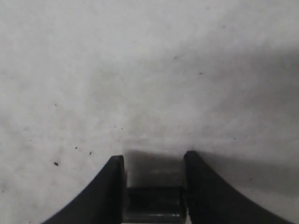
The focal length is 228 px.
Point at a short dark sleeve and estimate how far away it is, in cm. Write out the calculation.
Pixel: (154, 203)
Opposite edges: (128, 205), (185, 205)
Span in the image = 185 − 128 = 57 px
Actual span ≈ 2.8 cm
Depth = focal length × actual span ÷ span in the image = 228 × 2.8 ÷ 57 = 11.2 cm
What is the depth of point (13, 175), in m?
0.152
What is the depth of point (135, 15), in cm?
10.2
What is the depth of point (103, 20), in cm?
10.8
